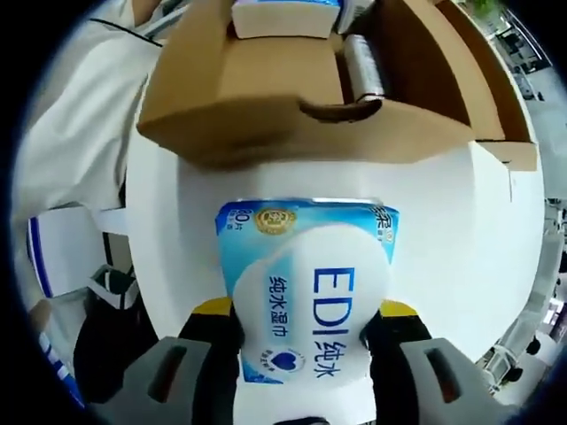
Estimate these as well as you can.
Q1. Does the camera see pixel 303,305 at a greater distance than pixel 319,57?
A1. No.

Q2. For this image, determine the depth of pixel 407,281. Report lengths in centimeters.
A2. Roughly 15.6 centimeters.

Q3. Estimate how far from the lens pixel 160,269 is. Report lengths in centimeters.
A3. Roughly 14.1 centimeters.

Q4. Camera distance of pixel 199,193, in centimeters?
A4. Roughly 14.0 centimeters.

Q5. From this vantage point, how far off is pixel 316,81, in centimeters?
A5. Roughly 13.3 centimeters.

